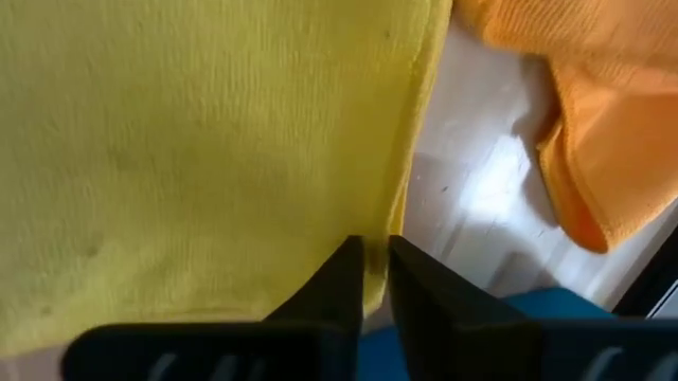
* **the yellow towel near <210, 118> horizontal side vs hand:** left
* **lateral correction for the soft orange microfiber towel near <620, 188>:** right
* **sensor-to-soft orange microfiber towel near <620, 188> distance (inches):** 6.4
